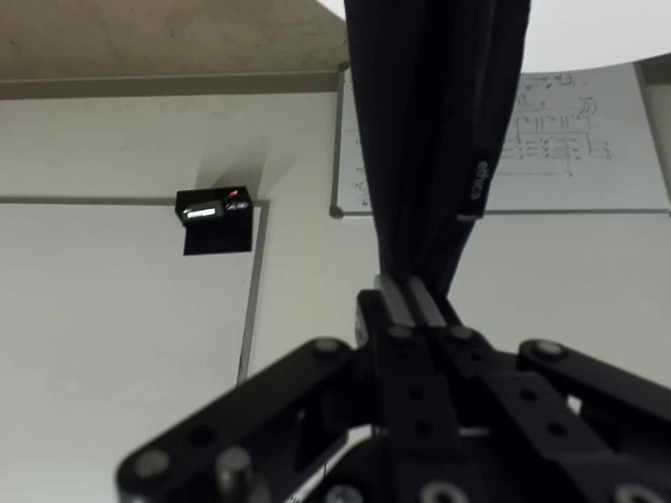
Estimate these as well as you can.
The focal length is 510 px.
**Based on this photo, what's the distance between the whiteboard at pixel (29, 349) and point (343, 77) (metres)?**
1.27 metres

**Where along the depth axis is the whiteboard at pixel (29, 349), counting from the camera (metres)?**
1.35 metres

**What depth does the camera see the wall-mounted black holder at pixel (218, 221) at (metres)?**
1.42 metres

**What distance is there between point (670, 283) and the wall-mounted black holder at pixel (218, 221) (metres)?**
1.14 metres

**How far is it from point (29, 336) over to point (474, 306) (metres)?**
1.19 metres

**How far back from the lens is point (670, 283) (metres)?**
1.27 metres

**Nearer to camera: point (637, 339), or point (343, 77)?**
Point (637, 339)

**Give me the depth of point (180, 289). Measure in metres.**
1.38 metres

